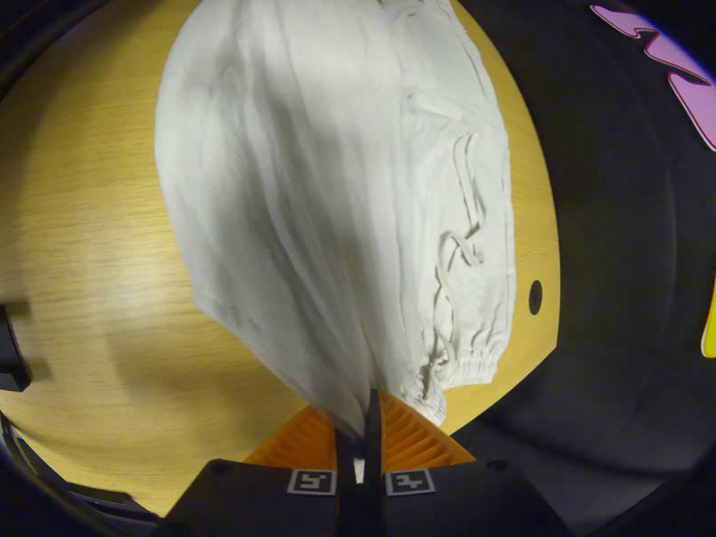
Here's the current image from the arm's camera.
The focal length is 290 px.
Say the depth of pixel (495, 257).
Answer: about 27.3 centimetres
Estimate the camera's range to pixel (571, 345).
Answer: about 41.3 centimetres
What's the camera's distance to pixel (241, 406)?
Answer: about 14.2 centimetres
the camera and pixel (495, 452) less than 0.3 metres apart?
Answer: no
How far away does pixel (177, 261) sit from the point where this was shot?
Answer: about 12.8 centimetres
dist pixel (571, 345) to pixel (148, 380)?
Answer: about 60.4 centimetres
